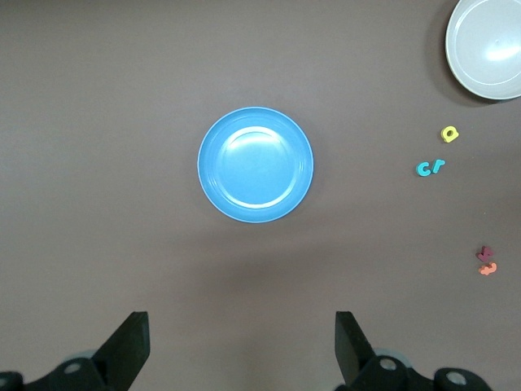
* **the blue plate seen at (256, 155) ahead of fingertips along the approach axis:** 402mm
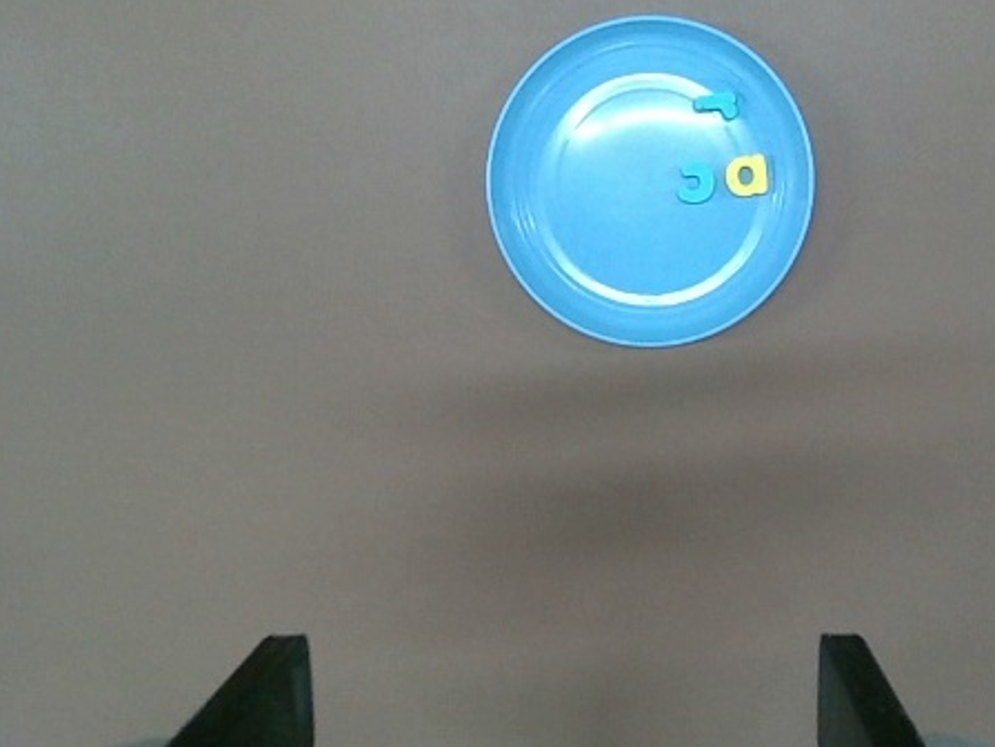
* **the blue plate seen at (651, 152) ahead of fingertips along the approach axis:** 385mm
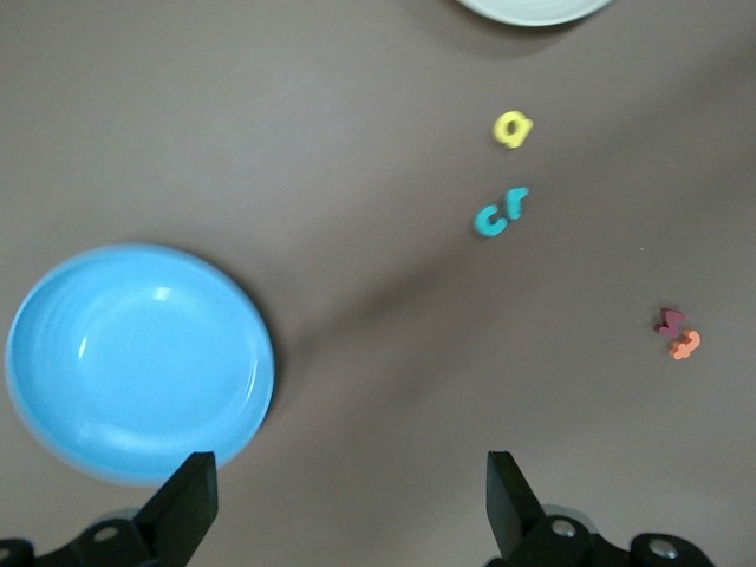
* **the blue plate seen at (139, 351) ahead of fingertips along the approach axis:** 210mm
